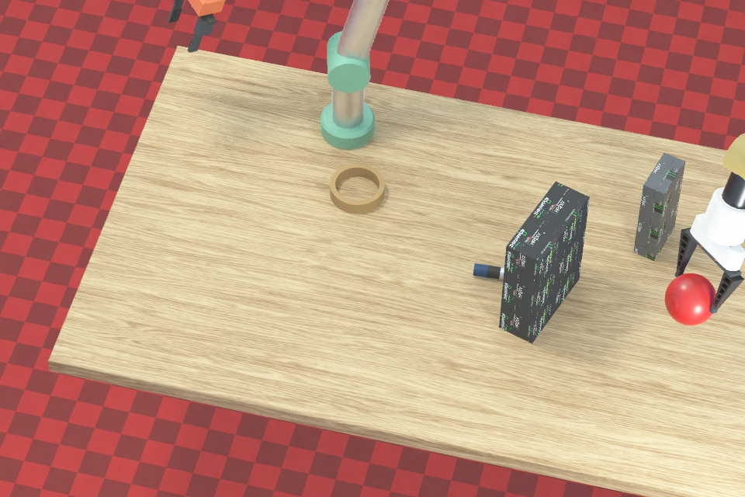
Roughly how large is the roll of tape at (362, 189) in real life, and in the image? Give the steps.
Actual size ≈ 9.3 cm
Opposite edges: (330, 189), (384, 189)
Size in the image = 384 − 330 = 54 px
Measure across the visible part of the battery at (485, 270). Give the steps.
Actual size ≈ 5.1 cm
Opposite edges: (473, 269), (503, 273)
Size in the image = √((503 − 473)² + (273 − 269)²) = 30 px
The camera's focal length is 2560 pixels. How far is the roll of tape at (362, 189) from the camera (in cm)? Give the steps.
Depth = focal length × actual size / size in the image = 2560 × 9.3 / 54 = 440.9 cm
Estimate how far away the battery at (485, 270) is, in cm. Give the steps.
Depth = focal length × actual size / size in the image = 2560 × 5.1 / 30 = 435.2 cm
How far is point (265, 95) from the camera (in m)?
4.56
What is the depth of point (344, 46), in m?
4.32
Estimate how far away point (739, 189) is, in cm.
368.8
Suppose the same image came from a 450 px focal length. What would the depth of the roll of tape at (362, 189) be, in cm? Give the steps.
Depth = focal length × actual size / size in the image = 450 × 9.3 / 54 = 77.5 cm
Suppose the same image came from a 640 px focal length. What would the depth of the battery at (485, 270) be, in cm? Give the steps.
Depth = focal length × actual size / size in the image = 640 × 5.1 / 30 = 108.8 cm
